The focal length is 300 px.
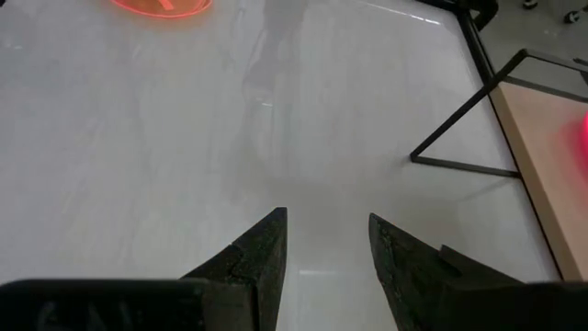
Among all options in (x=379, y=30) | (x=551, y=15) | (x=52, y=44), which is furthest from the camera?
(x=551, y=15)

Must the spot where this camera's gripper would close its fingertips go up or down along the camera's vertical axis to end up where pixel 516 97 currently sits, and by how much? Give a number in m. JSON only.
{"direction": "up", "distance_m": 0.086}

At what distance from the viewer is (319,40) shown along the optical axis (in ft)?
1.560

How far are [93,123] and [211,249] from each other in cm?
18.0

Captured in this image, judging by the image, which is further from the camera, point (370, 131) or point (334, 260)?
point (370, 131)

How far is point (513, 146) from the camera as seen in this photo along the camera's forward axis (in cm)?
26.7

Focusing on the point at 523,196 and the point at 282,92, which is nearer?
the point at 282,92

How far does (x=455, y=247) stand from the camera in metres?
0.364

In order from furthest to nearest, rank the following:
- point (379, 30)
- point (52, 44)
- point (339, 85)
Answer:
1. point (379, 30)
2. point (339, 85)
3. point (52, 44)

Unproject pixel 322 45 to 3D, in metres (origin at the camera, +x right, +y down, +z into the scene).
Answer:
(0.042, -0.193, 0.471)

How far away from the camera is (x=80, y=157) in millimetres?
287

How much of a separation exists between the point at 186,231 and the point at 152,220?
32 millimetres

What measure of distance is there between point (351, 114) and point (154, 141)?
25.3cm

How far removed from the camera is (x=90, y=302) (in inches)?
1.49

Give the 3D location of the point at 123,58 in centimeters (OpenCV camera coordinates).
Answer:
(-20.7, -13.0, 35.4)

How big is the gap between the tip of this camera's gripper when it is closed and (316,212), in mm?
225

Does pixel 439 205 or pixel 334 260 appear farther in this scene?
pixel 439 205

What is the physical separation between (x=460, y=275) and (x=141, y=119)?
1.116ft

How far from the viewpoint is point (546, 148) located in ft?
0.862

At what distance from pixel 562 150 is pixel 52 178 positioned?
1.522ft

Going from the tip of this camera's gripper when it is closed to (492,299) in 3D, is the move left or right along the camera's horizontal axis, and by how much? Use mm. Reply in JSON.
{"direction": "right", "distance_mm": 20}

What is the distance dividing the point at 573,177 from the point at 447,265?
10.94 inches

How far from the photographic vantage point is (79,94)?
317 millimetres

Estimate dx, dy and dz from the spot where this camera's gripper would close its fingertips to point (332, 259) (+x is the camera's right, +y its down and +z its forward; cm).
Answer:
(2.6, 7.7, 20.3)

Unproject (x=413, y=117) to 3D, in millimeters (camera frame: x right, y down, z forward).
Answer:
(178, -77, 454)

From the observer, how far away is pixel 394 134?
42.6 cm

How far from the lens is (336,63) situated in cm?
46.1
